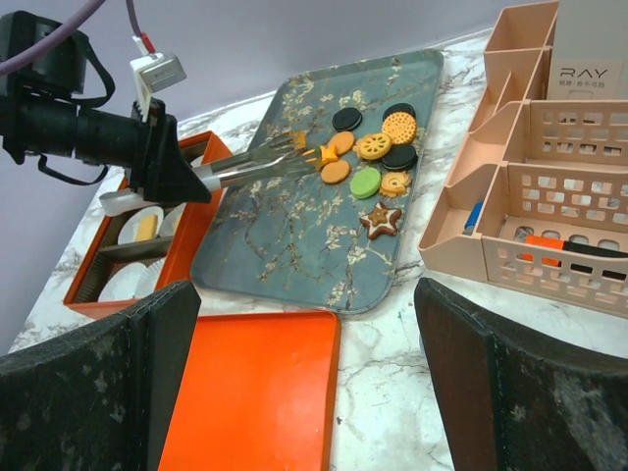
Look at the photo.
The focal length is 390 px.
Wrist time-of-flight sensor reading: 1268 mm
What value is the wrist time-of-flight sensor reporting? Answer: 1268 mm
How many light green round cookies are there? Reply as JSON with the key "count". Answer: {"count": 1}
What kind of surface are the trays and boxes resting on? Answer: They are on a white surface with a grey marble pattern.
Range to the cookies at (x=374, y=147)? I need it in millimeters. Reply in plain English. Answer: Around 516 mm.
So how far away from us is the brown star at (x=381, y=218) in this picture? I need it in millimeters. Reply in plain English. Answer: The brown star at (x=381, y=218) sits about 459 mm away.
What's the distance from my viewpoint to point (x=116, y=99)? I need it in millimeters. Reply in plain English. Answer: 850 mm from the camera.
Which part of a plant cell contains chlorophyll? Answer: The chloroplast
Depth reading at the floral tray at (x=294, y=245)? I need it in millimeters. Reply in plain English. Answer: Estimated at 515 mm.
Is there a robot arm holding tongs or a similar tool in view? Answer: Yes, there is.
